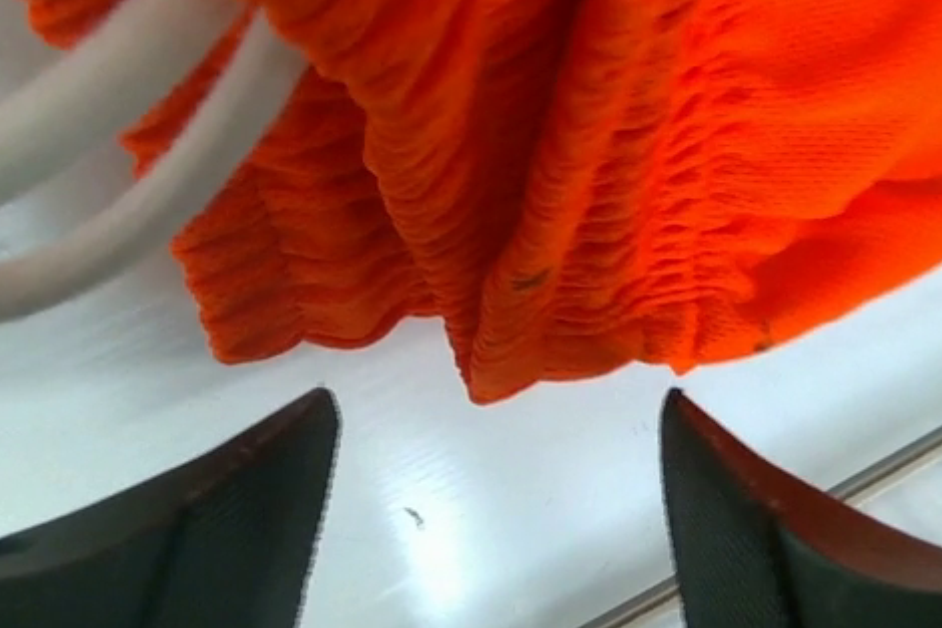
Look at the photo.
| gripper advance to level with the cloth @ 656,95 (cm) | 0.7 |
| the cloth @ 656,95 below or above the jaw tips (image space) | above |
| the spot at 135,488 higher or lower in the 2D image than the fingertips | lower |
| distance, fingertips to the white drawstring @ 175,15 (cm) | 9.5 |
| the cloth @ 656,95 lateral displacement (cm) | right by 2.3 |
